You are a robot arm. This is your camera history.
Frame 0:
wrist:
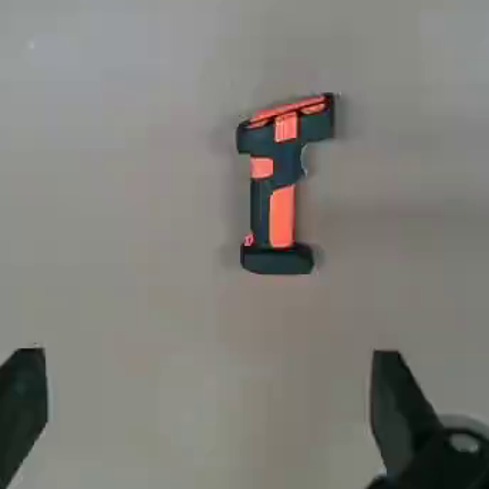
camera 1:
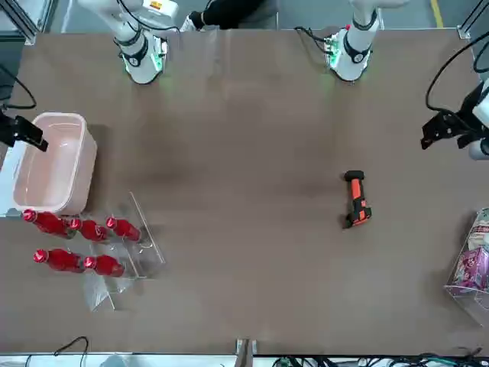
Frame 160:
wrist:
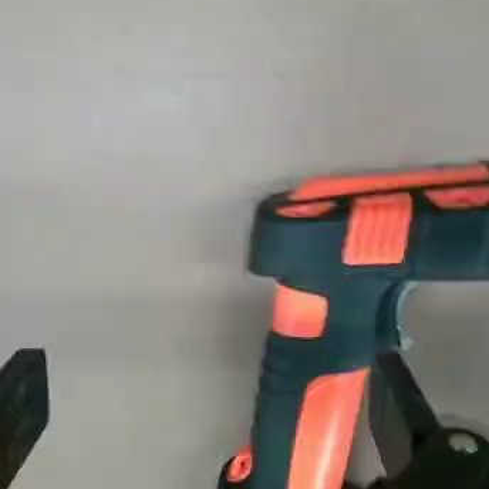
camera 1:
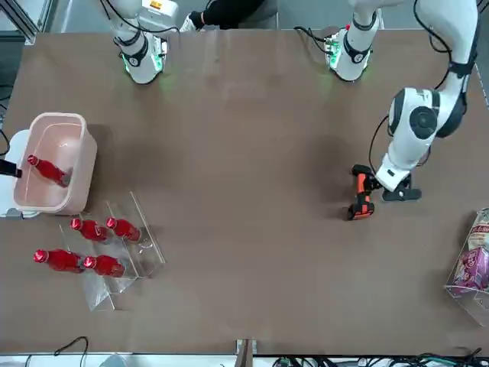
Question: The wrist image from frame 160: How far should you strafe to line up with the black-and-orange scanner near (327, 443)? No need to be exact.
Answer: 4 centimeters right.

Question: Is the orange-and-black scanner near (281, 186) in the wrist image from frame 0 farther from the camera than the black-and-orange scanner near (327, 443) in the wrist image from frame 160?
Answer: Yes.

